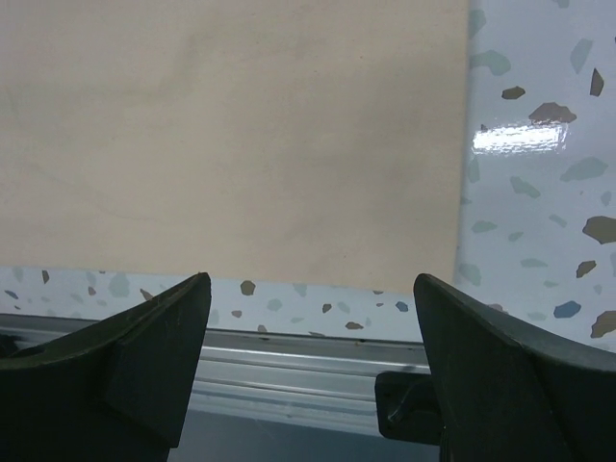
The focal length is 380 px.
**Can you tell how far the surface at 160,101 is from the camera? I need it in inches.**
9.4 in

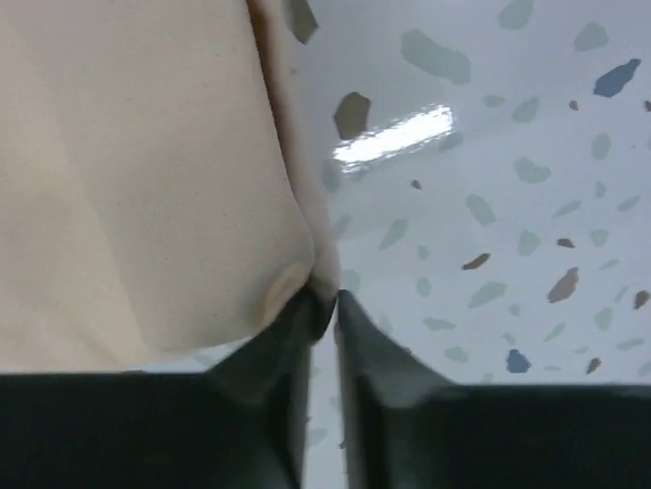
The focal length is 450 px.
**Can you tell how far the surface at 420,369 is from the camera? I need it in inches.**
3.2 in

